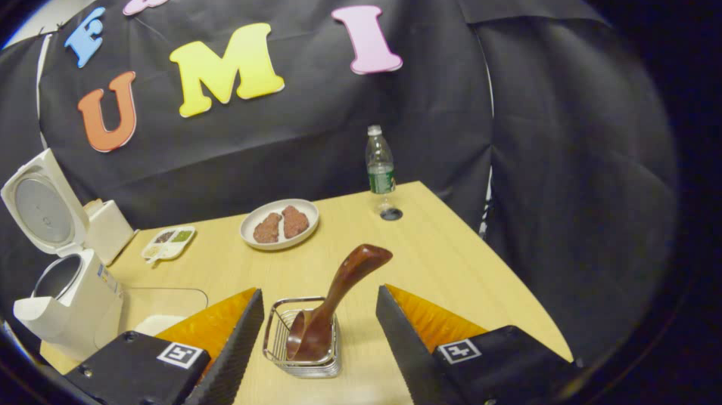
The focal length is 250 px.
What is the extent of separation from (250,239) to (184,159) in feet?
1.425

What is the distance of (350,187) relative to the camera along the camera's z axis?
82.6 cm

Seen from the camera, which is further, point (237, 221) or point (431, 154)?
point (431, 154)

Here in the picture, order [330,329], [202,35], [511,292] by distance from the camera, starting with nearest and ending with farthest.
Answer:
[330,329], [511,292], [202,35]

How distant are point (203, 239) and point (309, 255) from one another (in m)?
0.332

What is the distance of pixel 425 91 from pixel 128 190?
117.3 centimetres

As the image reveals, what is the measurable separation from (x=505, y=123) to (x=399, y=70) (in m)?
0.454

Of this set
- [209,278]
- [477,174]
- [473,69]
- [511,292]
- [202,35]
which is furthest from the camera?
[477,174]

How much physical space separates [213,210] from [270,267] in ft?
1.487

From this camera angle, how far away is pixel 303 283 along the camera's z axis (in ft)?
1.316

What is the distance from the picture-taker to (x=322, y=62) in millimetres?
653

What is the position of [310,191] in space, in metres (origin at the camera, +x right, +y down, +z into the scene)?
(-0.166, -0.041, 0.798)

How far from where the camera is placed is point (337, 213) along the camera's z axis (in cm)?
61.3

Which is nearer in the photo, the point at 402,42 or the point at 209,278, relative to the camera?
the point at 209,278

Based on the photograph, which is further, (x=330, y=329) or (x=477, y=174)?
(x=477, y=174)

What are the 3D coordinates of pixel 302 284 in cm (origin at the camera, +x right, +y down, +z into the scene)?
(-9.8, 16.5, 40.0)

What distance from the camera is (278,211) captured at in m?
0.639

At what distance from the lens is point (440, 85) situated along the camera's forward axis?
0.758 meters

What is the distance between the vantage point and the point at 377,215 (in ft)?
1.910

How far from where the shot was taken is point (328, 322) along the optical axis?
22.4 cm

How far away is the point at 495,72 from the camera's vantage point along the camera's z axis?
27.51 inches

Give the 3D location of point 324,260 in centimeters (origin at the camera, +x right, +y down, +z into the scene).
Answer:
(-6.8, 12.7, 45.8)

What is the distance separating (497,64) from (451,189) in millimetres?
605
